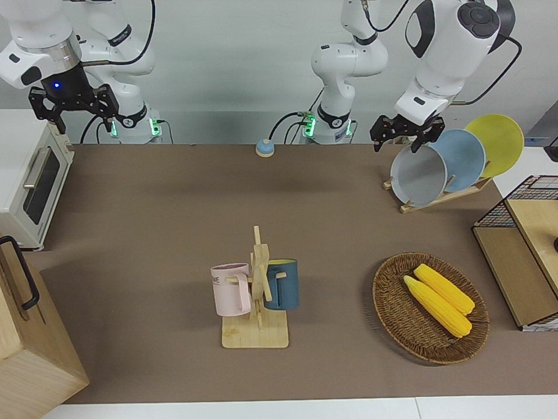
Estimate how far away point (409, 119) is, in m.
0.692
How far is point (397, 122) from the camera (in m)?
0.785
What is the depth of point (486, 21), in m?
0.573
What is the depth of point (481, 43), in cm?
57.9
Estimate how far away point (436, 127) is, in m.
0.795
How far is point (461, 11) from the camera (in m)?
0.580
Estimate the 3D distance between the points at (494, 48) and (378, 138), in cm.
26.5
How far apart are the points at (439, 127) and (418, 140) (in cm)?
6.3
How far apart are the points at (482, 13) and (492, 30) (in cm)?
3.4
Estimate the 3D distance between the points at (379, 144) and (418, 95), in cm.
17.3
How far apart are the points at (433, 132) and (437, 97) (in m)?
0.158
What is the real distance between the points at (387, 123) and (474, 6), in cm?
25.7
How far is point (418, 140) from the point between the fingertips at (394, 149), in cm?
5.5
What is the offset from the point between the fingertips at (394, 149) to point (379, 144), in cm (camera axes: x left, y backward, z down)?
4.9, 3.1, -0.7
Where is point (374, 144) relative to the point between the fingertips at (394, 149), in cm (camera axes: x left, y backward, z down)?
5.7, 1.7, -0.8
